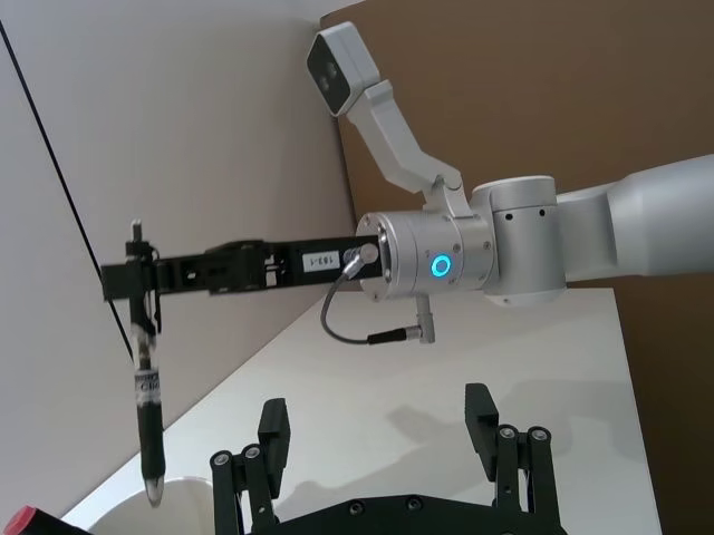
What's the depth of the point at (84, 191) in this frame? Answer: 460mm
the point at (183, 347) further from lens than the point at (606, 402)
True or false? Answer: true
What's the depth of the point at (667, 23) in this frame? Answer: 596mm
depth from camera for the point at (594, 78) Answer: 658mm
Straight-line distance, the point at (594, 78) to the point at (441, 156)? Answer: 269mm
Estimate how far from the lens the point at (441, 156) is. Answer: 815mm
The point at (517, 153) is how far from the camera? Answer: 747mm
